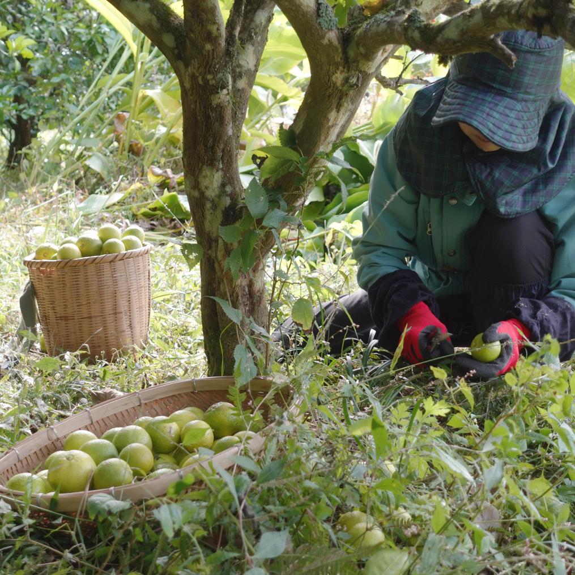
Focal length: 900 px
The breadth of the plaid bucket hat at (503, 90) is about 0.3 metres.
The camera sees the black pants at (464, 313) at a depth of 1.9 metres.
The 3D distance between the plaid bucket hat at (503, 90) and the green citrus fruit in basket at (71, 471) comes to 1.0 metres.
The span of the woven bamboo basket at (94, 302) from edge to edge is 0.3 metres.
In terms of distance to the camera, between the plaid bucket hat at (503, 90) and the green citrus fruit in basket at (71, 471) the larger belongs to the plaid bucket hat.
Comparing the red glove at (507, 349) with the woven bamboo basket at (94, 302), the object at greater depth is the woven bamboo basket.
